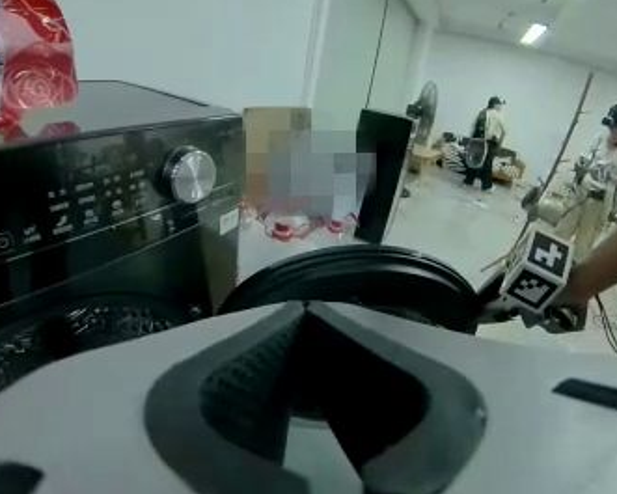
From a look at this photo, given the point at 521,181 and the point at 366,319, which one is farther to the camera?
the point at 521,181

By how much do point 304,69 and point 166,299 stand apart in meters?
1.751

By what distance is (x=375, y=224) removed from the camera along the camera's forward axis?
88.08 inches

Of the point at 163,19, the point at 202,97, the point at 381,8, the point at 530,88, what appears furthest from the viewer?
the point at 530,88

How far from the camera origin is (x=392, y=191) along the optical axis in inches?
80.14

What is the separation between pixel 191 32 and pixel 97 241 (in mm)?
1071

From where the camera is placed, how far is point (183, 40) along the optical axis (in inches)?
33.44

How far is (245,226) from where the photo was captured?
39.86 inches

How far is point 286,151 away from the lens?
1.561 meters

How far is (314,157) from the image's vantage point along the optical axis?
1.479 metres

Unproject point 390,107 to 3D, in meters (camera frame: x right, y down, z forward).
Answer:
(1.308, -2.120, 3.893)

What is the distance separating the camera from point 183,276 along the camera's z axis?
0.378 m

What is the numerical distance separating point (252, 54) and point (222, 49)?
20.8 centimetres

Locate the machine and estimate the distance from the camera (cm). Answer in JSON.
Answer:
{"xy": [60, 233], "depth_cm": 20.5}

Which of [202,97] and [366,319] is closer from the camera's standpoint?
[366,319]

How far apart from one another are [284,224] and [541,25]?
4.418 m

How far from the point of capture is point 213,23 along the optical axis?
2.978 feet

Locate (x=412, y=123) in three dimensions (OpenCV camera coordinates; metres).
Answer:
(0.731, -0.815, 1.731)
